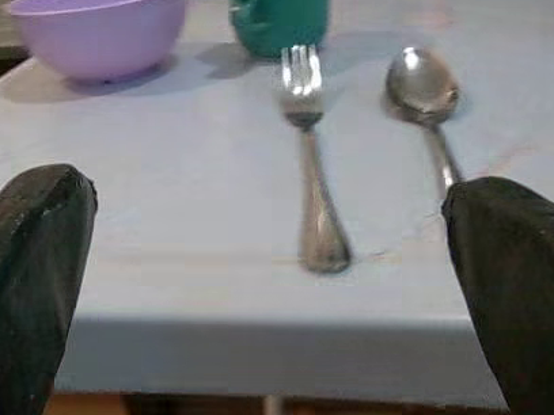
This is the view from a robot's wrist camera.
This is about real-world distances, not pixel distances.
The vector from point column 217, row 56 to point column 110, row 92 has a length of 10.1 centimeters.
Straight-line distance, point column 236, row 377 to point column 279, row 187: 9.7 centimeters.
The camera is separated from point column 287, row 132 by 31.6 centimeters.
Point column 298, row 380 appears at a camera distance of 19.4 centimeters.
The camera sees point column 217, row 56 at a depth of 45.5 centimeters.
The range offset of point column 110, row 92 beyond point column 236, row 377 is 20.6 centimeters.
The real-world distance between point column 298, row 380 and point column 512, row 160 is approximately 15.1 centimeters.
